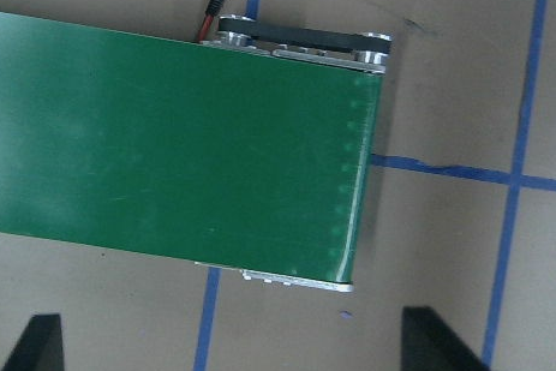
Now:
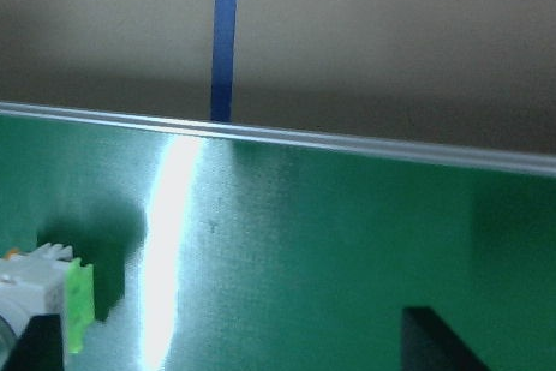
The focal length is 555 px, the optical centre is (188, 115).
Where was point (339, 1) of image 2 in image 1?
out of view
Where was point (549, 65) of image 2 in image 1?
[115, 7]
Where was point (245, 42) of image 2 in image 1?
out of view
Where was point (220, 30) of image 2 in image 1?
out of view
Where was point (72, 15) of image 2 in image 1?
out of view
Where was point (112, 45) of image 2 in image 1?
out of view
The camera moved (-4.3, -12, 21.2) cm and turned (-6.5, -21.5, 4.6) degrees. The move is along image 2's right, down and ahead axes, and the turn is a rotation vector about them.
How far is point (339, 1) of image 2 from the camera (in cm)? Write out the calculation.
Match in image 1: out of view, so can't triangulate
Depth ≈ 23.8 cm
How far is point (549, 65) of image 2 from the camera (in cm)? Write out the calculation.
Match in image 1: (115, 7)
Lens distortion: small
Corrected for the turn = (115, 7) rotated by (6.5, 21.5, -4.6) degrees = (316, -66)
Parallax in x = 316 − 549 = -233 px
Pixels from centre = 316 − 188 = 128 px
Depth = (focal length × move right − pixels from centre × move ahead) ÷ parallax = (555 × (-4.3) − 128 × 21.2) ÷ (-233) = (-2386.5 − 2713.6) ÷ (-233) = -5100.1 ÷ (-233) = 21.9 cm
